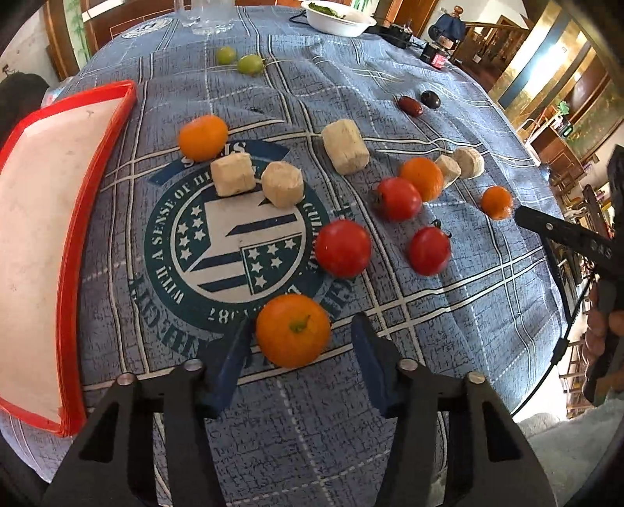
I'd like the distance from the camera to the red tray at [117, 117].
13.2 cm

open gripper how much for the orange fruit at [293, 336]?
3.5 cm

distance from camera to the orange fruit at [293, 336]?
10.0 cm

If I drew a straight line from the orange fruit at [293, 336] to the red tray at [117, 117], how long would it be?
21.5 cm

